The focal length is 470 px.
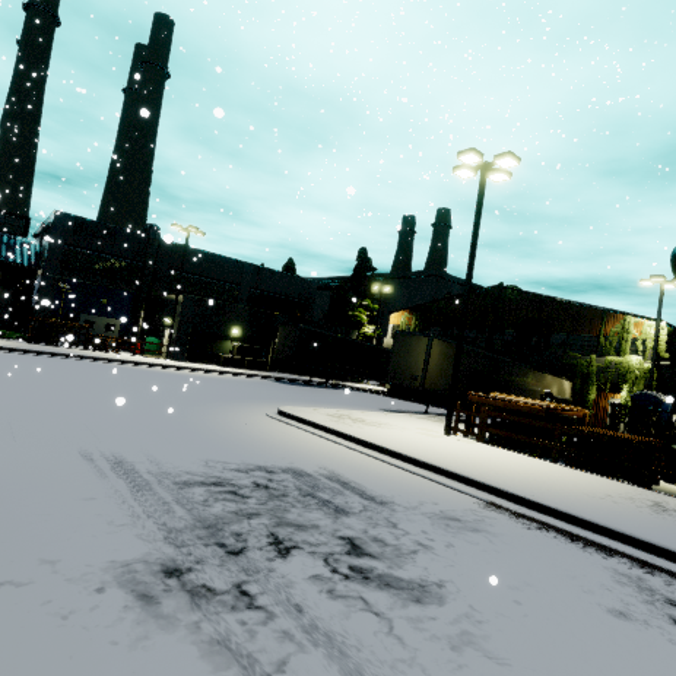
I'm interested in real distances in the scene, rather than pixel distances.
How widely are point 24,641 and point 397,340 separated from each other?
21.8 m

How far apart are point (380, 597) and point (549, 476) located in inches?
326

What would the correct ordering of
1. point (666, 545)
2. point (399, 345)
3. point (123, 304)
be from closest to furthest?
point (666, 545)
point (399, 345)
point (123, 304)

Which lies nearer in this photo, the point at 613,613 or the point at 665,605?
the point at 613,613

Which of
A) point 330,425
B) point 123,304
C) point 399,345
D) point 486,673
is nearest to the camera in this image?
point 486,673

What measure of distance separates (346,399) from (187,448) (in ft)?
59.6

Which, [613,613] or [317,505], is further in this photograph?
[317,505]

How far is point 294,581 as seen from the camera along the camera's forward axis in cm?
492

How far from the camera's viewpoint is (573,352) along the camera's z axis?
3236 cm

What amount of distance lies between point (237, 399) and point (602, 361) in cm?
2424

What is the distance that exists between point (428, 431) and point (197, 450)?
9198 mm

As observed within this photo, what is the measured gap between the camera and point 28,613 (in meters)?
3.80

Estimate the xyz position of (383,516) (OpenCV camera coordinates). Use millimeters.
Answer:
(744, 2868, 7490)

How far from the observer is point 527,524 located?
8119mm

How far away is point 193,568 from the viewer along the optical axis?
16.1 feet

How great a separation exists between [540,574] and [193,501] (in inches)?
192

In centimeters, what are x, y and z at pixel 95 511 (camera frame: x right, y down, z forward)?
(-305, 221, 602)

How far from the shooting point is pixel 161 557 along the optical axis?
5079 mm

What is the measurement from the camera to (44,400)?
13098mm

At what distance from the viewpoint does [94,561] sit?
4.79 metres

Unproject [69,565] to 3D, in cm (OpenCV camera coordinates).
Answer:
(-261, 223, 465)

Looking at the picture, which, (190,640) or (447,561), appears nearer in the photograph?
(190,640)

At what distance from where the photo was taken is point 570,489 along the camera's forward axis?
33.8 ft
